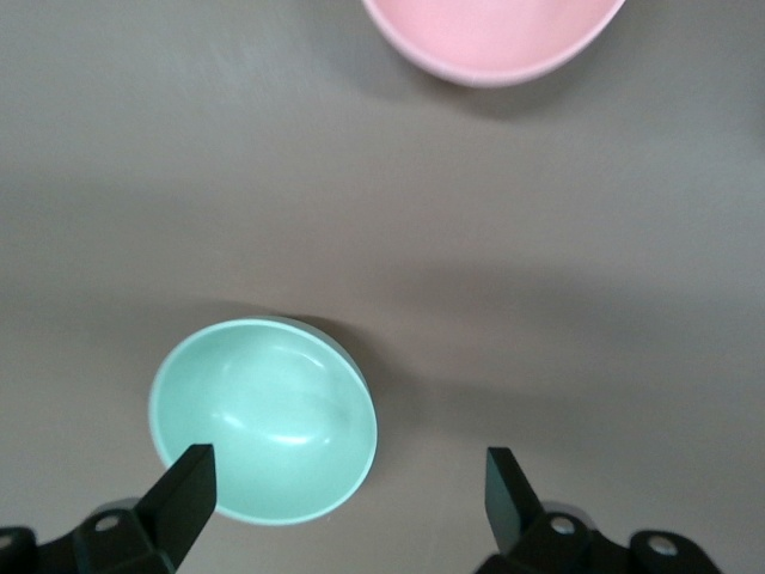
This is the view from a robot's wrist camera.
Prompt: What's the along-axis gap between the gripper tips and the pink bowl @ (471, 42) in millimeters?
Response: 108

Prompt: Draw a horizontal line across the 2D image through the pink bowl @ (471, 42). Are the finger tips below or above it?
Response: below

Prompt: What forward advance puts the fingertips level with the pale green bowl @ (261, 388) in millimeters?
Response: 150

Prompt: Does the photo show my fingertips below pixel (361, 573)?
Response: no

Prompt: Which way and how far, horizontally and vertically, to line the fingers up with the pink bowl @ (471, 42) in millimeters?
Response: 59 to the right; 183 up

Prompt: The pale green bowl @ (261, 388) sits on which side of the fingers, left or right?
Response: left

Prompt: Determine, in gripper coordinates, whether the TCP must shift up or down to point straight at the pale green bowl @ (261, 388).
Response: down

